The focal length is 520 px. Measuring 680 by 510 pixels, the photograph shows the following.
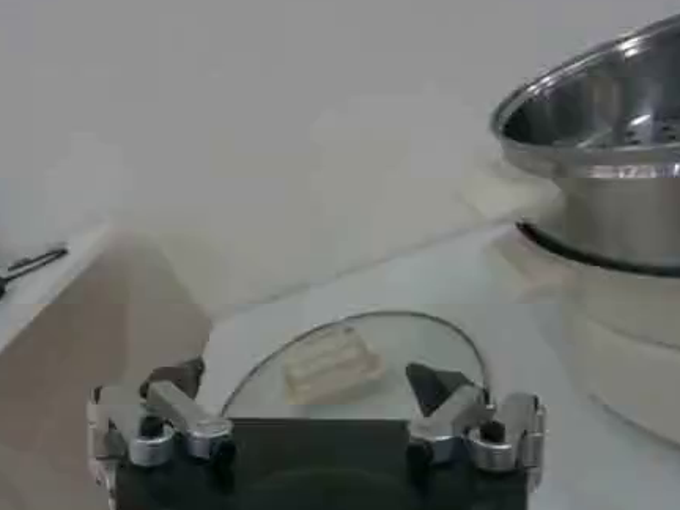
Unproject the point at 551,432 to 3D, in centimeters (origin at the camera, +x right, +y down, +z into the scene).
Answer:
(16.0, 13.6, 42.1)

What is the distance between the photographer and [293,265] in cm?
78.1

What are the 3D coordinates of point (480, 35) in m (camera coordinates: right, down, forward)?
(0.171, -0.270, 0.652)

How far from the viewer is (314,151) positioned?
71.4 centimetres

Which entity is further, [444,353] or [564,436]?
[444,353]

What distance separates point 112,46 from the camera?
25.88 inches

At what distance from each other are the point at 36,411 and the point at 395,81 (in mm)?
835

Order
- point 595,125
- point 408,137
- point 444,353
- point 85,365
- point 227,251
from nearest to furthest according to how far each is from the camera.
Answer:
point 595,125
point 444,353
point 408,137
point 227,251
point 85,365

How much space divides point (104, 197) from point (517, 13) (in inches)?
23.90

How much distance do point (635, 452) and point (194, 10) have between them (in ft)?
2.13

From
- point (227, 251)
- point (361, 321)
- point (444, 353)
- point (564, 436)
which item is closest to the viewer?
point (564, 436)

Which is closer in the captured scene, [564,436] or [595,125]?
[564,436]

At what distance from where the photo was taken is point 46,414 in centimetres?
89.8

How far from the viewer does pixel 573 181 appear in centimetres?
30.7

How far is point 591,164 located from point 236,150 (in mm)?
515

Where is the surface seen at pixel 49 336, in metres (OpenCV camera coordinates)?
(-0.494, 0.138, 0.833)

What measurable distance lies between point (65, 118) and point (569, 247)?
66.8 cm

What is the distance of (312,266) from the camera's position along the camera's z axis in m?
0.78

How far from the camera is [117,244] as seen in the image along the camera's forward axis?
0.77 metres

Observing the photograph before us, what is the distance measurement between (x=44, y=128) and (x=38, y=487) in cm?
71.4

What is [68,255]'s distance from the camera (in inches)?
24.96

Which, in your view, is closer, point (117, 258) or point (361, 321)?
point (361, 321)

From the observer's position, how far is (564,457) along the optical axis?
0.40 m
